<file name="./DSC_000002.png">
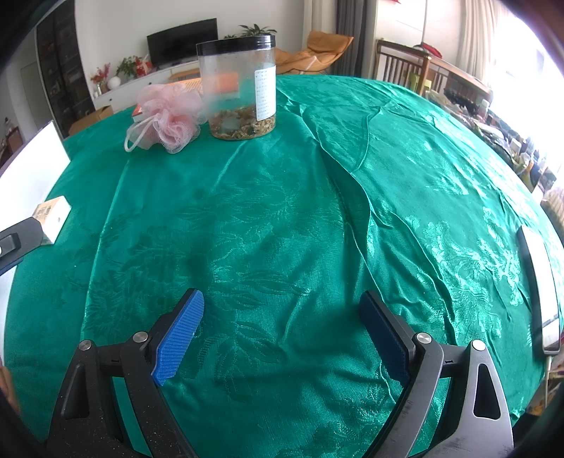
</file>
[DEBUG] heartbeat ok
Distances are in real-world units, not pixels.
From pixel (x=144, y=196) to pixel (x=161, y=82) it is 272 cm.
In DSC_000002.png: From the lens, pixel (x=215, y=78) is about 17 cm away.
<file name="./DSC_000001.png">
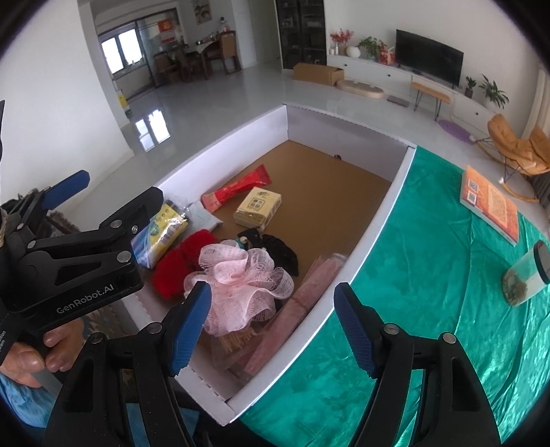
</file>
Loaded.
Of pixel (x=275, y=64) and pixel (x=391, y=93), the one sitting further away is pixel (x=275, y=64).
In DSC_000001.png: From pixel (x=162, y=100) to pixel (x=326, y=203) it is 372 cm.
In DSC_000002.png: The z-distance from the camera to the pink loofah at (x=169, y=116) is 19 cm.
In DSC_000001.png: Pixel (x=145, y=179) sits 146 cm from the camera.
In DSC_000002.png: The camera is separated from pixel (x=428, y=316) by 10 cm.
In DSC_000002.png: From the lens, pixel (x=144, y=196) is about 17 cm away.
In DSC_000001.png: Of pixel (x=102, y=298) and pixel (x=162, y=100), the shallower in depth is pixel (x=102, y=298).
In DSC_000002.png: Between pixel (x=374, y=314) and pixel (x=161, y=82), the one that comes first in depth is pixel (x=374, y=314).
